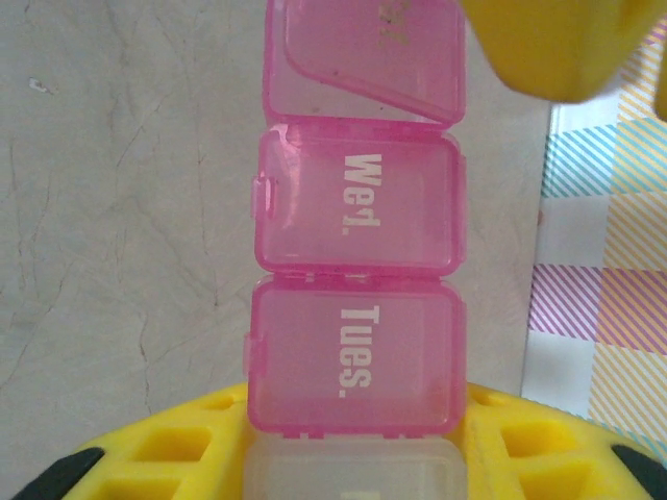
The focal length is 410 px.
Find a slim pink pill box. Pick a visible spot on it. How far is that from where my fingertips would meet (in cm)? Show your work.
Where the fingertips would meet: at (335, 405), depth ≈ 9.3 cm
Slim pink pill box: at (350, 356), depth ≈ 7.3 cm
Ahead = object depth − fingertip depth = 7.3 − 9.3 = -2.0 cm
Right of the fingertips ≈ 0.2 cm
Down from the fingertips ≈ -1.6 cm
Straight-line distance = √(ahead² + right² + down²) = √((-2.0)² + 0.2² + (-1.6)²) = 2.6 cm
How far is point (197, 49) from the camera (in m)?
0.27
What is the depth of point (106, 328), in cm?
24.1
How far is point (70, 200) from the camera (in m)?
0.23
